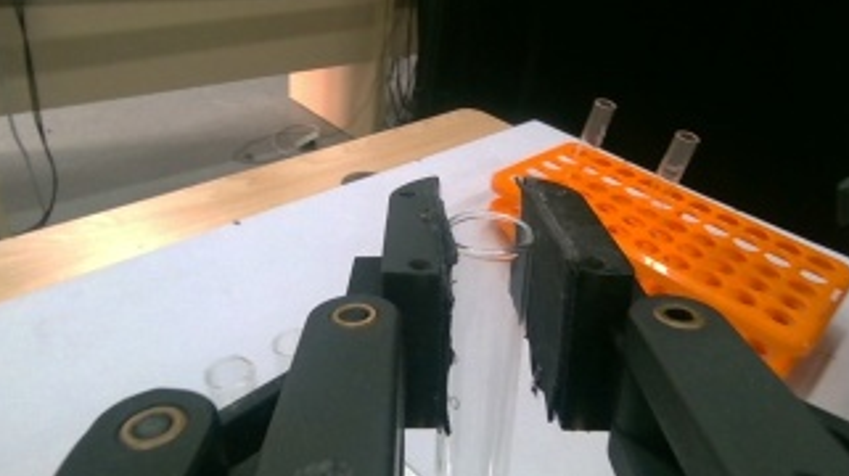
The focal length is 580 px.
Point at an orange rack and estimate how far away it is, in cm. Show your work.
Position in the image: (710, 255)
Edges: (533, 156), (825, 326)
Apparent size = √((825 - 533)² + (326 - 156)²) = 338 px
Real size ≈ 24.3 cm
Distance = focal length × real size / apparent size = 580 × 24.3 / 338 = 41.7 cm
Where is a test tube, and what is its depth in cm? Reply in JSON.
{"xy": [686, 141], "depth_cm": 39.1}
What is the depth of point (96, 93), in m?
1.433
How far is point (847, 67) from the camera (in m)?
0.895
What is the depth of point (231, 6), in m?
1.539
